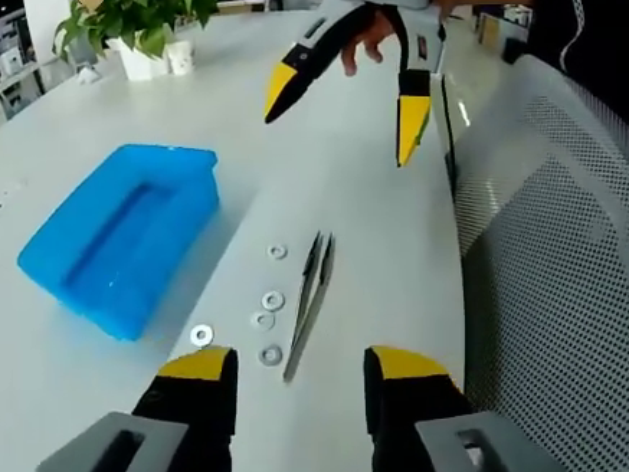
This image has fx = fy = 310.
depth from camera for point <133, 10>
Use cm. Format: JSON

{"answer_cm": 39.9}

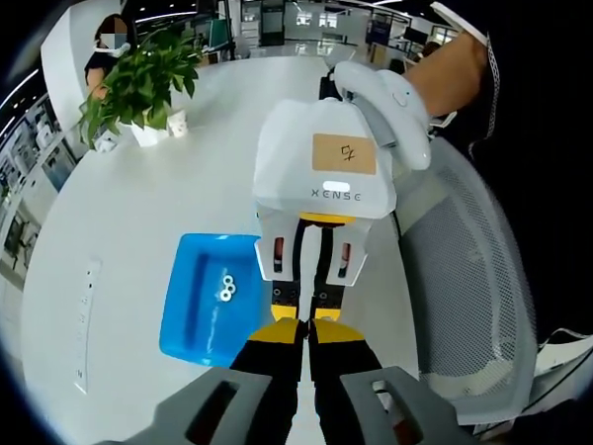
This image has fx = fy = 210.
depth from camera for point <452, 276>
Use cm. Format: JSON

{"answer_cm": 24.0}

